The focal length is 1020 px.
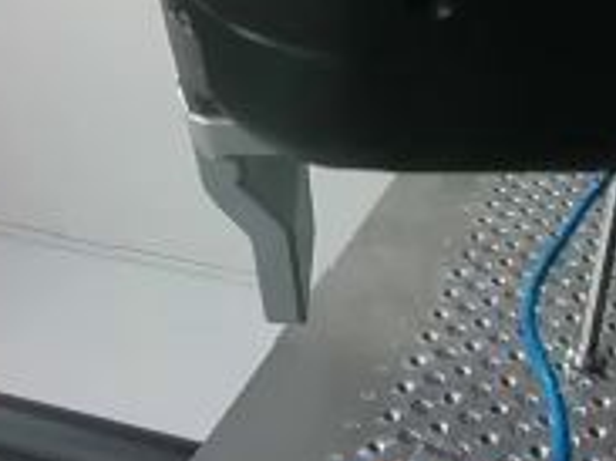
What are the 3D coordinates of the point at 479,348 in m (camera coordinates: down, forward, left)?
(0.053, 0.450, -0.076)

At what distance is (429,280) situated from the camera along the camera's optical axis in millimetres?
498

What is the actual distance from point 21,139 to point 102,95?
0.193 meters

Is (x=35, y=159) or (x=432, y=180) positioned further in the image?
(x=35, y=159)

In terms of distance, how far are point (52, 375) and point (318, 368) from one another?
3.908ft

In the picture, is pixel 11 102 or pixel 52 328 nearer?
pixel 52 328

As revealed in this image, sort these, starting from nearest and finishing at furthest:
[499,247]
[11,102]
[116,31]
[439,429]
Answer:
[439,429]
[499,247]
[116,31]
[11,102]

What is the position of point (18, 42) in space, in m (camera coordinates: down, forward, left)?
(-0.303, 1.709, 0.462)

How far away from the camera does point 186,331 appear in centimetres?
165.0

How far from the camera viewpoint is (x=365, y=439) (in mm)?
393

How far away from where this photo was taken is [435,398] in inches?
16.36

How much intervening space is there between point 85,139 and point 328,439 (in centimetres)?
142.6

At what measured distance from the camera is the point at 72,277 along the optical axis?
5.862ft

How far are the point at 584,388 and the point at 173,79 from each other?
4.242 ft

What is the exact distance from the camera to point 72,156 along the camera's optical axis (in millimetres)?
1777

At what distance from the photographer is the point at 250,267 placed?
1.751 m

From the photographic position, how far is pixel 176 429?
144.8cm
